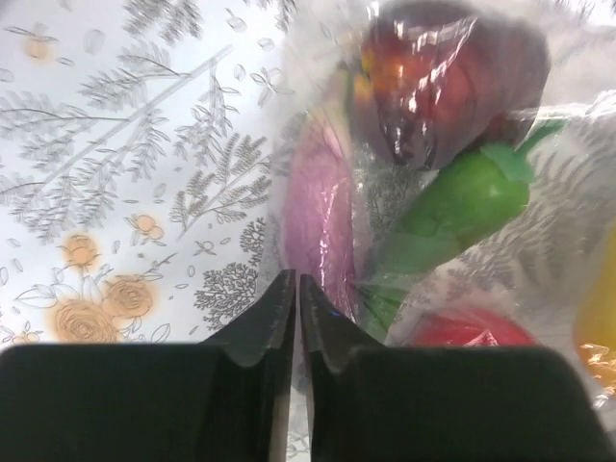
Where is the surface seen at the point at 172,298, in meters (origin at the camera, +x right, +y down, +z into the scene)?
(-0.078, 0.039, 0.229)

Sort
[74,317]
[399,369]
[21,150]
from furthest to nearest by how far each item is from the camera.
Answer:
[74,317] > [21,150] > [399,369]

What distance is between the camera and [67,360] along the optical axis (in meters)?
0.033

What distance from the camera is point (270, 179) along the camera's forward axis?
0.654 ft

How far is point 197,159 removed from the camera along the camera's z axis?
7.73 inches

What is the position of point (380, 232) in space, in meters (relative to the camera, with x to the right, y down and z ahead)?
(0.038, -0.001, 0.179)

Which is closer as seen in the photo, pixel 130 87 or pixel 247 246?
pixel 130 87

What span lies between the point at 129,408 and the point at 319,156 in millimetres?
148

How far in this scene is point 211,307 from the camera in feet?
0.757

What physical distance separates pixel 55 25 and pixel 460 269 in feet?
0.789

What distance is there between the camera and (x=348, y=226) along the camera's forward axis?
17.5 centimetres

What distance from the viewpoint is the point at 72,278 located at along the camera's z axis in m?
0.226

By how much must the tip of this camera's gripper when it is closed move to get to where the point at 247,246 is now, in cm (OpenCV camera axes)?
(-2.8, -1.1, 6.5)

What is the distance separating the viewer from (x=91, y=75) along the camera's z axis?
0.598 ft

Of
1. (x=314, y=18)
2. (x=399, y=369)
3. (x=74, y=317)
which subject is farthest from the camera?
(x=74, y=317)

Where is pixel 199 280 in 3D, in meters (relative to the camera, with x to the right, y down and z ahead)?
(-0.060, 0.027, 0.224)

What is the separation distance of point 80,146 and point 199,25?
0.290 feet

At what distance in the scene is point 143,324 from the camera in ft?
0.778

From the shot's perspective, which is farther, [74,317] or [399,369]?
[74,317]

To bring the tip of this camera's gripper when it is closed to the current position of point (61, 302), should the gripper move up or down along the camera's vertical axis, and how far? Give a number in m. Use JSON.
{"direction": "down", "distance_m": 0.024}

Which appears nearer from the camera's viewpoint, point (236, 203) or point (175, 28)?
point (175, 28)

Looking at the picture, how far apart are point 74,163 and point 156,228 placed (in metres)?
0.054

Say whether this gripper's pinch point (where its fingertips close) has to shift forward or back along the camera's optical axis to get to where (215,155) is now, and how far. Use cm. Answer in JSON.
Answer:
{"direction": "forward", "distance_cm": 4.6}

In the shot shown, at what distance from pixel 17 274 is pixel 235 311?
0.438ft

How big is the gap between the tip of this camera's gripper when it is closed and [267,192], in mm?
68

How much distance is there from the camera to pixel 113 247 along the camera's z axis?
0.217 m

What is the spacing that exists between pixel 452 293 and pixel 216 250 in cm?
14.1
